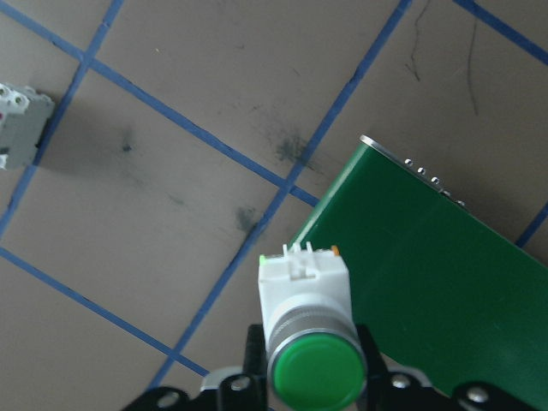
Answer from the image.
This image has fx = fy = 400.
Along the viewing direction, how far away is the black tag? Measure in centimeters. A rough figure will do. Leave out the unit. Not in view
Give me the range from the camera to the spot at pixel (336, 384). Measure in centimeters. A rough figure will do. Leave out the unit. 11
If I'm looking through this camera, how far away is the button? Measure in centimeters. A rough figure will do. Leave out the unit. 11
